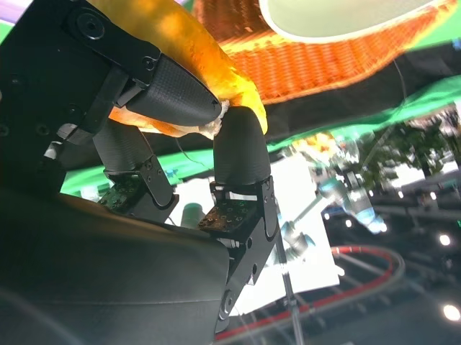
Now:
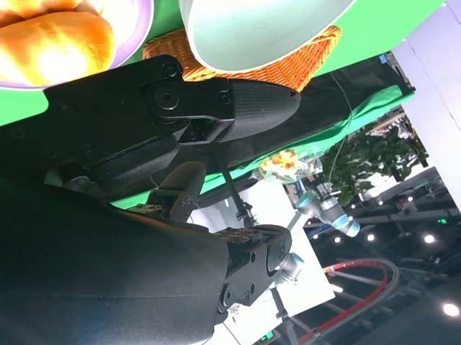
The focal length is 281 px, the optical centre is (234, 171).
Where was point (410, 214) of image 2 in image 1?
[430, 211]
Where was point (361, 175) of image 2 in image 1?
[387, 164]
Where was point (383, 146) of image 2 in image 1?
[419, 138]
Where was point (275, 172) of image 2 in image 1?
[306, 152]
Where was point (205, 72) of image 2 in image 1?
[271, 38]
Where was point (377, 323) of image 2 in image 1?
[372, 310]
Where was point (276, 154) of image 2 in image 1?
[312, 135]
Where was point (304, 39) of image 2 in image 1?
[410, 9]
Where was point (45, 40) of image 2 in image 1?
out of view
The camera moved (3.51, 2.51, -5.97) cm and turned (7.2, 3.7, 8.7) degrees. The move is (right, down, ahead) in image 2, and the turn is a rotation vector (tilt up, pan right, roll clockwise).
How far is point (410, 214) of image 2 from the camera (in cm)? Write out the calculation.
Same point in image 1: (430, 211)
Lens distortion: small
Without the rotation = (430, 211) rotated by (-7.2, -3.7, -8.7) degrees = (414, 217)
Parallax in x = 414 - 410 = 4 px, too small to triangulate
Estimated depth ≈ 532.8 cm
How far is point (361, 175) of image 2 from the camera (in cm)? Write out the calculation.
Same point in image 1: (387, 164)
Lens distortion: small
Without the rotation = (387, 164) rotated by (-7.2, -3.7, -8.7) degrees = (364, 178)
Parallax in x = 364 - 361 = 3 px, too small to triangulate
Estimated depth ≈ 429.5 cm
